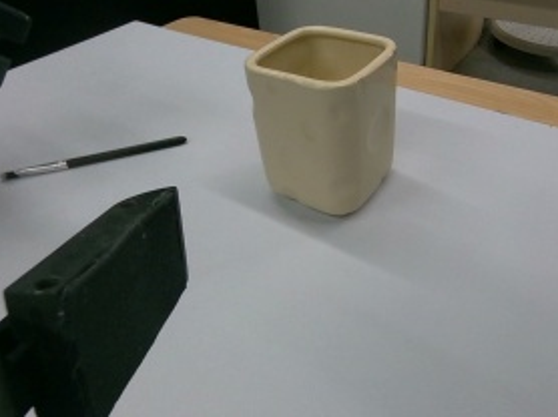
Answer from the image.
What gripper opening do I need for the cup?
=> 9.4 centimeters
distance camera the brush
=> 37.9 centimeters
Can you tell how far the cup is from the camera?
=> 25.2 centimeters
